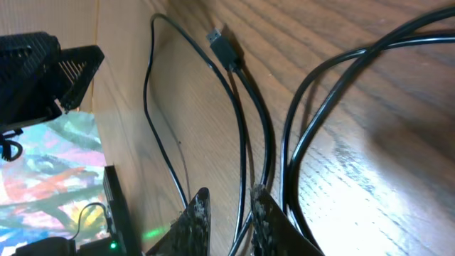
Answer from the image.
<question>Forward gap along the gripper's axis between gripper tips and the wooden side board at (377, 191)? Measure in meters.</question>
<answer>0.014</answer>
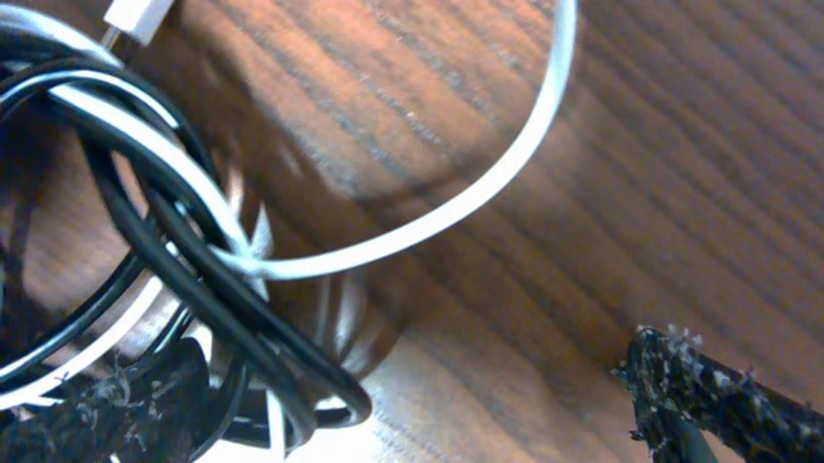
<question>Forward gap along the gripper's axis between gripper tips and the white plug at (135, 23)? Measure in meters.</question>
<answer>0.028</answer>
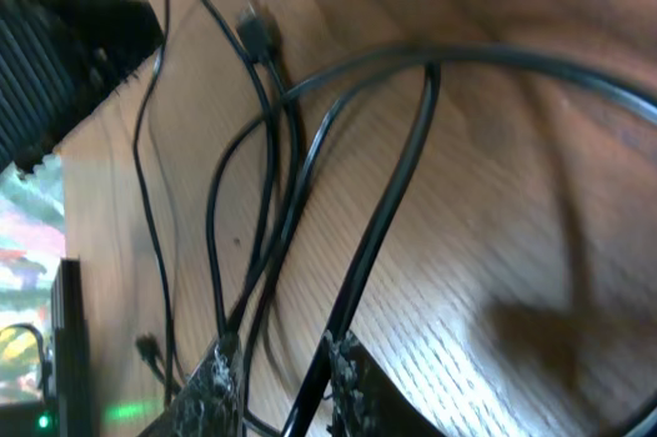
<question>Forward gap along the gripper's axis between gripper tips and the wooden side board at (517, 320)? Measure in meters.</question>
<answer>0.010</answer>
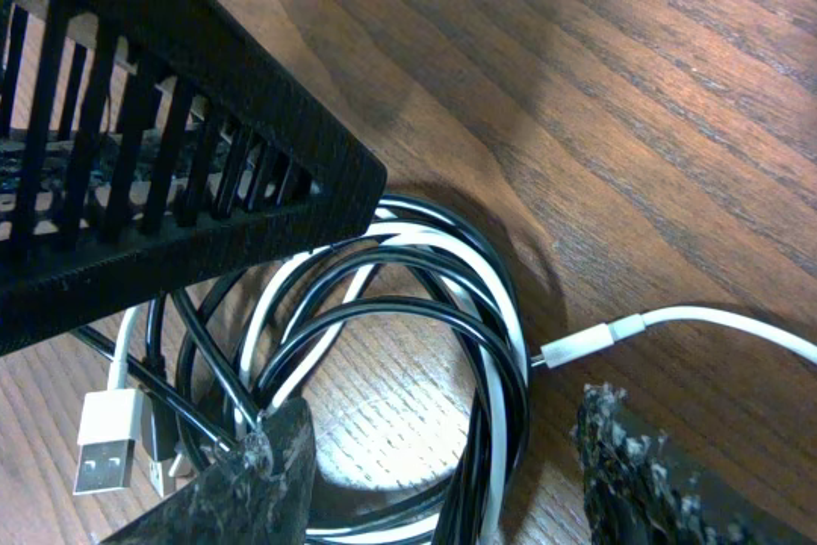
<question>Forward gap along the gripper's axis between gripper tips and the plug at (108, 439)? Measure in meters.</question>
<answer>0.030</answer>
